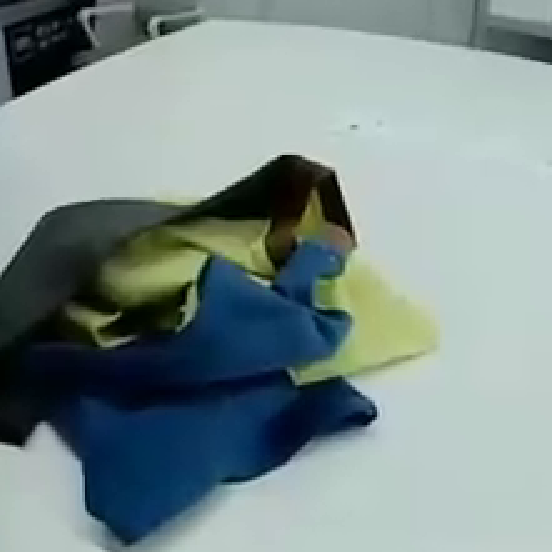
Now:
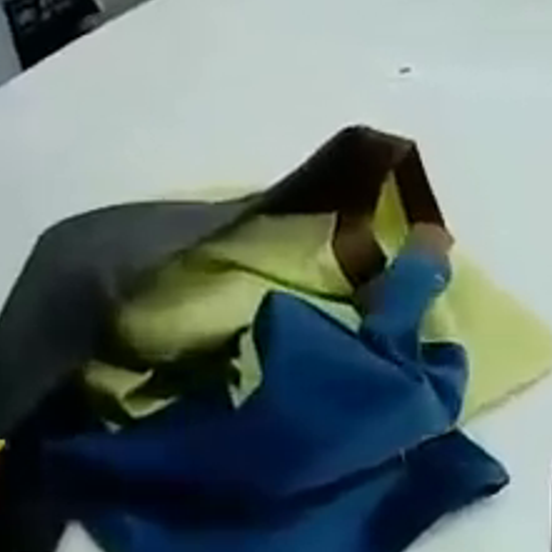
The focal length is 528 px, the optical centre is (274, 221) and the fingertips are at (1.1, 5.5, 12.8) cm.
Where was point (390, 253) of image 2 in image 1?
[301, 239]
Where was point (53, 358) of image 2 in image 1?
[42, 301]
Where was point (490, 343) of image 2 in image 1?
[378, 324]
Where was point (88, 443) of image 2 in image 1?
[67, 350]
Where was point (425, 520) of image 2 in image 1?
[307, 437]
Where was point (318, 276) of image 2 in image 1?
[250, 258]
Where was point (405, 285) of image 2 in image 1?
[307, 259]
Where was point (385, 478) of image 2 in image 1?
[279, 395]
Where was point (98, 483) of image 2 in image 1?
[70, 380]
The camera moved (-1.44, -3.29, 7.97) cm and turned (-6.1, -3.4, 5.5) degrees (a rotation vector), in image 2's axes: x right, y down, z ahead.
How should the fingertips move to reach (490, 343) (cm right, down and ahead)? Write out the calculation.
Match in image 1: (378, 324)
Lens distortion: too large to triangulate
Depth: about 21.9 cm
Right of the camera: about 9.7 cm
Down from the camera: about 5.5 cm
Offset = (right, down, depth) - fingertips = (9.7, 5.5, 21.9) - (1.1, 5.5, 12.8) = (8.6, 0.0, 9.1) cm
Between the fingers? no
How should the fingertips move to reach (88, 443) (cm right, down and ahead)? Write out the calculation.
Match in image 1: (67, 350)
Lens distortion: too large to triangulate
Depth: about 16.4 cm
Right of the camera: about -6.5 cm
Down from the camera: about 7.7 cm
Offset = (right, down, depth) - fingertips = (-6.5, 7.7, 16.4) - (1.1, 5.5, 12.8) = (-7.6, 2.2, 3.6) cm
Between the fingers? no
